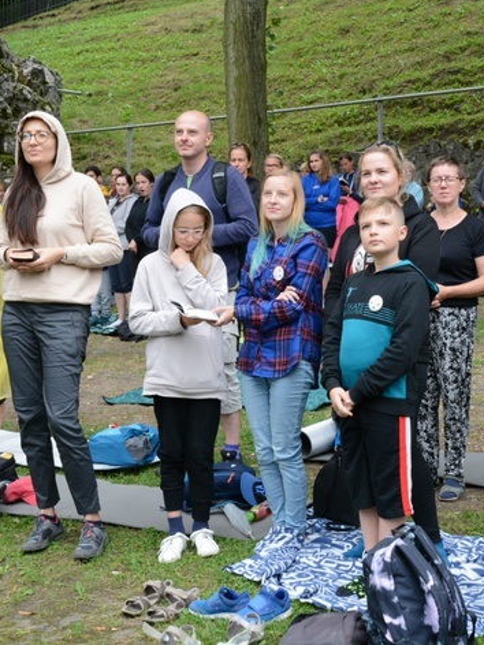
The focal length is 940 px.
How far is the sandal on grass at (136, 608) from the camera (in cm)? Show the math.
Edges: (122, 606), (151, 606)
Actual size parallel to the image plane ≈ 12.3 cm
Apparent size = 151 - 122 = 29 px
Depth = focal length * actual size / apparent size = 940 * 12.3 / 29 = 398.7 cm
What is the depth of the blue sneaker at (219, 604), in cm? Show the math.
Edges: (198, 616), (245, 591)
Actual size parallel to the image plane ≈ 22.6 cm
Apparent size = sqrt((245 - 198)^2 + (616 - 591)^2) = 53 px
Depth = focal length * actual size / apparent size = 940 * 22.6 / 53 = 400.8 cm
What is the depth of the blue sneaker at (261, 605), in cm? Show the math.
Edges: (236, 614), (290, 614)
Actual size parallel to the image plane ≈ 23.3 cm
Apparent size = 290 - 236 = 54 px
Depth = focal length * actual size / apparent size = 940 * 23.3 / 54 = 405.6 cm
